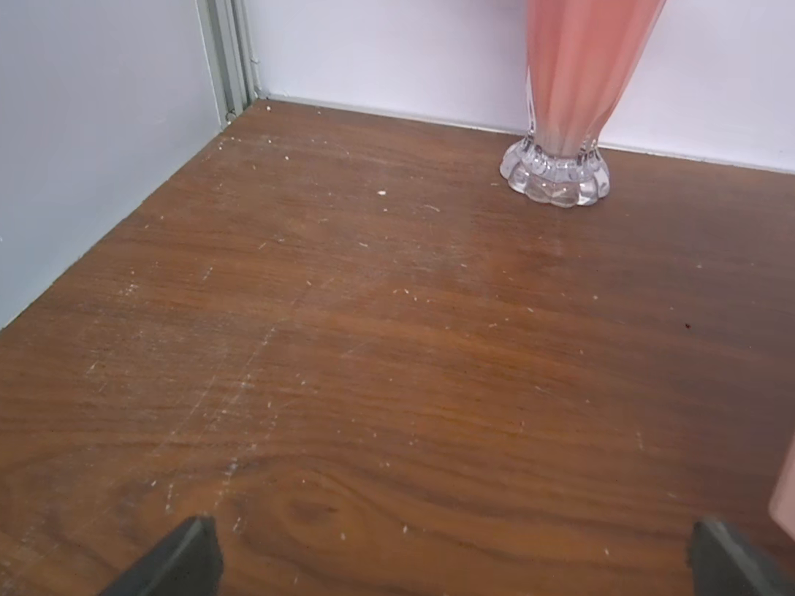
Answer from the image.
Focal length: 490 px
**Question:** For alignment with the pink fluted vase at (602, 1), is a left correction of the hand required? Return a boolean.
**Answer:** False

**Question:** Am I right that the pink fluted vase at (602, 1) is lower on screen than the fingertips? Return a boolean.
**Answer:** False

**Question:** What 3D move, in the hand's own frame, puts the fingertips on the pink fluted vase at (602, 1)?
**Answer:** Right 0.109 m, up 0.072 m and forward 0.311 m

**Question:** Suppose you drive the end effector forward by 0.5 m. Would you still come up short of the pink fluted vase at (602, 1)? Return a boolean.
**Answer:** False

